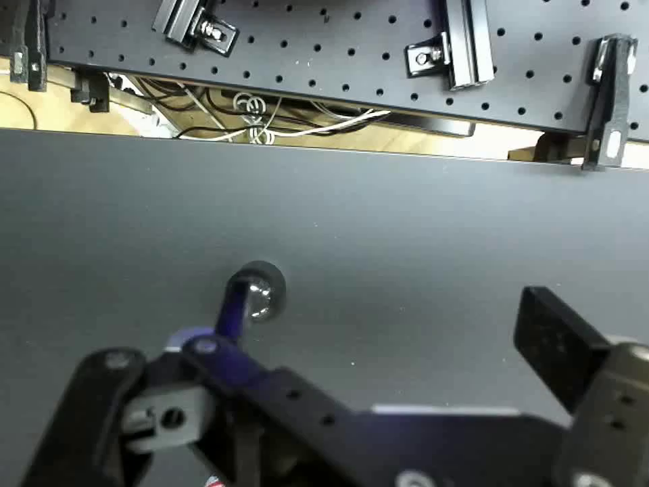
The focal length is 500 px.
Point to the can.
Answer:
(213, 481)

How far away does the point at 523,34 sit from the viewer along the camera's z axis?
0.454m

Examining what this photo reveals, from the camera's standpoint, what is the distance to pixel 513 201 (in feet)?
1.526

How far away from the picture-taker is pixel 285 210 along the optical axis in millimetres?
482

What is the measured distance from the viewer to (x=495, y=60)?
1.514 ft

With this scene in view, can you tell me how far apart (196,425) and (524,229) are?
1.372ft

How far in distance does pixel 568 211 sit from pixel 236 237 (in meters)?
0.310

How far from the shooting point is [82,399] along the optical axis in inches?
3.63

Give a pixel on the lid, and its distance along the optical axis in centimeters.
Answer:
(269, 292), 45.6 centimeters

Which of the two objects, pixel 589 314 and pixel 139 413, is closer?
pixel 139 413

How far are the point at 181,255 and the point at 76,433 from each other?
427 mm

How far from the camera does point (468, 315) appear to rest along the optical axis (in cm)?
48.6

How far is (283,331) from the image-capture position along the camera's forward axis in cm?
50.2

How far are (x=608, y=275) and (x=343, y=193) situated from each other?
0.830 feet

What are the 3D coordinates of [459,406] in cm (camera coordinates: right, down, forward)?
(13.3, 16.2, 50.1)

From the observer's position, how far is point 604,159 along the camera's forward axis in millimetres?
440

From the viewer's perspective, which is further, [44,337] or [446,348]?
[44,337]

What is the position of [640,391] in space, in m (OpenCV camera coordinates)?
(0.059, 0.028, 0.098)

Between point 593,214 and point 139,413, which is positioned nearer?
point 139,413
